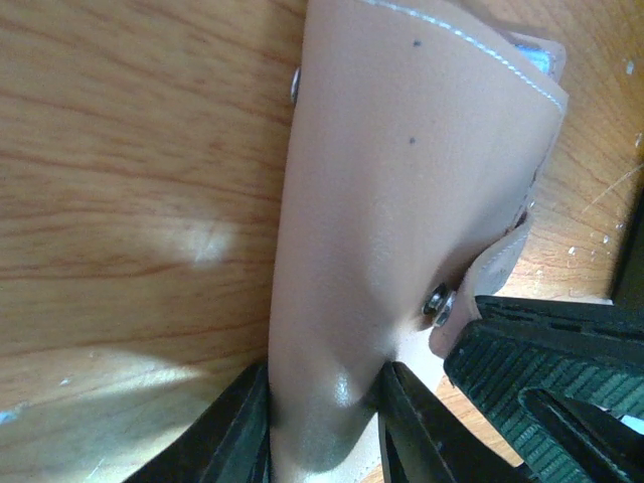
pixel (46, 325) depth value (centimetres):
6.2
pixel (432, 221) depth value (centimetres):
7.3
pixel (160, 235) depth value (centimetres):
6.7
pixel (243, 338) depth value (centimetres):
8.8
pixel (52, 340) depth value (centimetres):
6.4
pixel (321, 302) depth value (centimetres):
6.8
